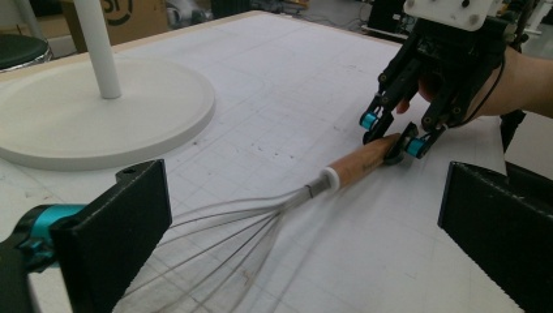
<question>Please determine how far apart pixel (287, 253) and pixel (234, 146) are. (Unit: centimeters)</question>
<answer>11.9</answer>
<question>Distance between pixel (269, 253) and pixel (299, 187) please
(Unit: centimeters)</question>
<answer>6.7</answer>
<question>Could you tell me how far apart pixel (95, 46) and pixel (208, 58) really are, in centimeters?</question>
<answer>19.1</answer>
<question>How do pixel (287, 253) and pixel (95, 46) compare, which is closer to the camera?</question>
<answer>pixel (287, 253)</answer>
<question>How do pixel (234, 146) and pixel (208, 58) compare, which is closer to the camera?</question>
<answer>pixel (234, 146)</answer>
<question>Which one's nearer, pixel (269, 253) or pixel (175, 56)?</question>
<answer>pixel (269, 253)</answer>
